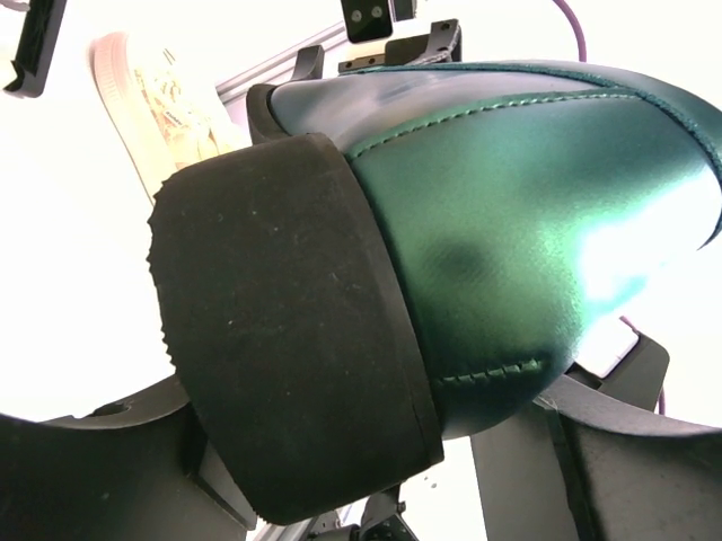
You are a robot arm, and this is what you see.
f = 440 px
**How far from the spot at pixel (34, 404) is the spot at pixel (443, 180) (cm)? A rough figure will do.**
Close to 35 cm.

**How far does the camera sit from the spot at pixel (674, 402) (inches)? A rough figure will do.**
Looks like 30 in.

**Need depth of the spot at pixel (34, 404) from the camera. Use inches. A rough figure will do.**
12 in, roughly.

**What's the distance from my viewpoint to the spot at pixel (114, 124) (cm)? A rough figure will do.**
Its depth is about 50 cm.

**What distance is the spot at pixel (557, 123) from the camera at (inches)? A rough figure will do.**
Approximately 3 in.

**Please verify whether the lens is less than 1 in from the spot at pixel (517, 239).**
no

